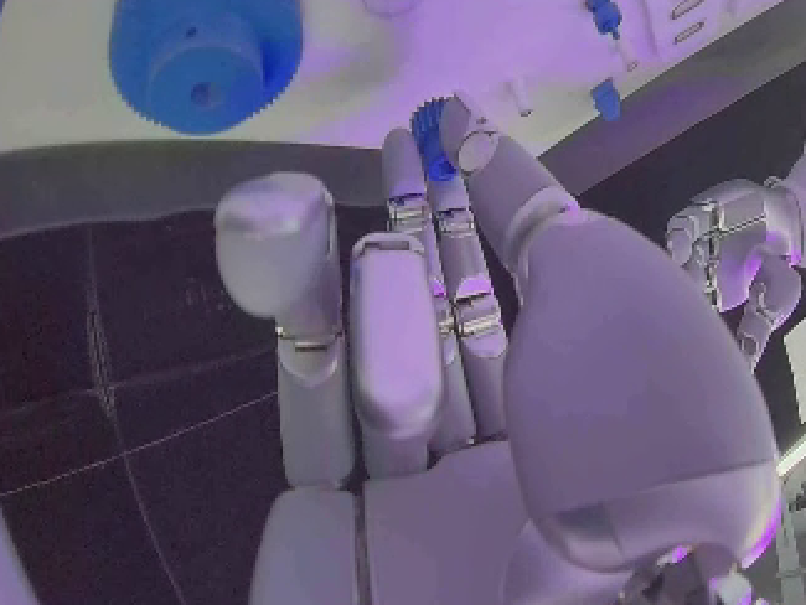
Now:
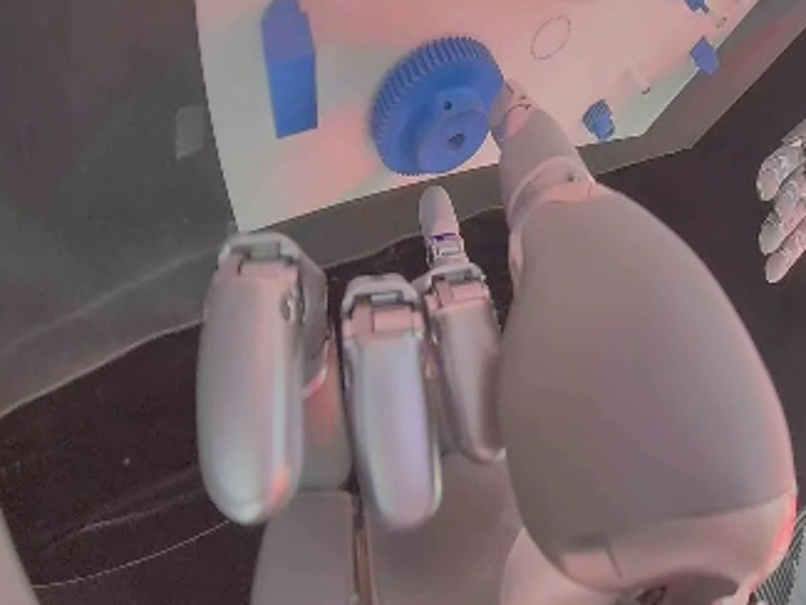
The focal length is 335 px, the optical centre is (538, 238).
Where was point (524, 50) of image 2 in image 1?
out of view
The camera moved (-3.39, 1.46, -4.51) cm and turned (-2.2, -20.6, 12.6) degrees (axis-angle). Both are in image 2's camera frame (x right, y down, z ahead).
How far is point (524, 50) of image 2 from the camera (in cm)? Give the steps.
Same point in image 1: out of view, so can't triangulate
Estimated depth ≈ 15.2 cm
